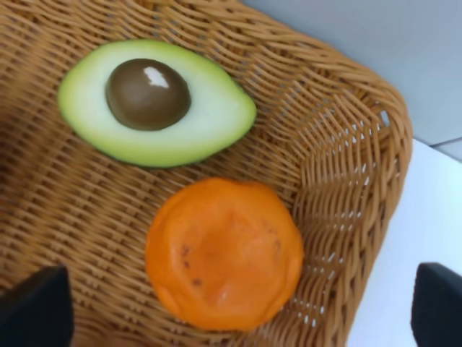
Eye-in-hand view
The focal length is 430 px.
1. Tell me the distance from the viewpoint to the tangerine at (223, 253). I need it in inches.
Approximately 7.4 in.
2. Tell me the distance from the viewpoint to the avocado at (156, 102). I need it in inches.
Approximately 7.8 in.
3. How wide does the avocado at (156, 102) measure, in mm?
About 84 mm across.
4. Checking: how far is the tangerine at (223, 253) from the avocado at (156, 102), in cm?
About 7.4 cm, straight-line.
